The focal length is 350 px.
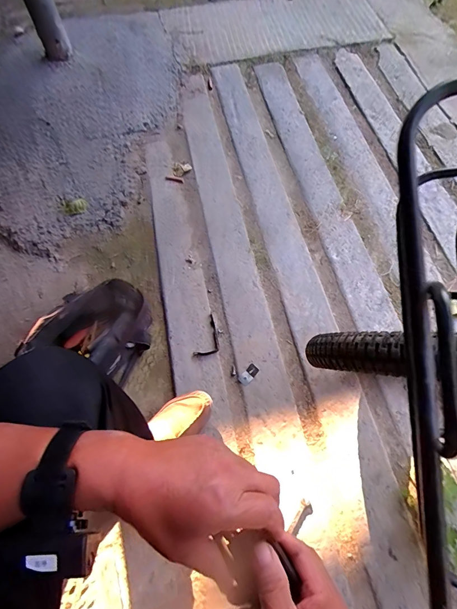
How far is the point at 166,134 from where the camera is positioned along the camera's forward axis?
1187 mm

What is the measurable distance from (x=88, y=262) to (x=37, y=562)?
33.96 inches

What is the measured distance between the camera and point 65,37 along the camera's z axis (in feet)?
3.826

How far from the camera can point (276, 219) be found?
1.023 m

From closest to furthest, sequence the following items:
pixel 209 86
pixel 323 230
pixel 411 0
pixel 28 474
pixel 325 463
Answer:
pixel 28 474 → pixel 325 463 → pixel 323 230 → pixel 209 86 → pixel 411 0

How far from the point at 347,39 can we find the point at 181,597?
1.797 metres

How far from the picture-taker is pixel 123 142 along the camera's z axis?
3.880ft

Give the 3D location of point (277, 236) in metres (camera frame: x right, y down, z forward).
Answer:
(0.137, -0.190, 0.994)

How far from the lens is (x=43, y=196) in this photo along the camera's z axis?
115.0cm

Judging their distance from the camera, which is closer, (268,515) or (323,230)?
(268,515)

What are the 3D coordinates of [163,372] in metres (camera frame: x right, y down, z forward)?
(-0.155, 0.164, 0.847)

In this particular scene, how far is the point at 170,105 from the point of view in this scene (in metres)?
1.225

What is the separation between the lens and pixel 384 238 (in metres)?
0.981

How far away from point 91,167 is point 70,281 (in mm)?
412

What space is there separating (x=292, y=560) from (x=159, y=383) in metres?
0.578

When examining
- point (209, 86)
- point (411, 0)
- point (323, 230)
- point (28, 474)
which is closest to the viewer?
point (28, 474)

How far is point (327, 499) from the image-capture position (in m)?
0.701

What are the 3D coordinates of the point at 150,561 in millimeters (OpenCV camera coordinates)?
(-147, 486, 666)

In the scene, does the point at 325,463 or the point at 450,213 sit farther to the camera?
the point at 450,213

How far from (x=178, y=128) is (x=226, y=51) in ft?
1.386

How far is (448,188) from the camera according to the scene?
103.4cm

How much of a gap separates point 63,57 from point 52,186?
529 mm

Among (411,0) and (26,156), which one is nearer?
(26,156)
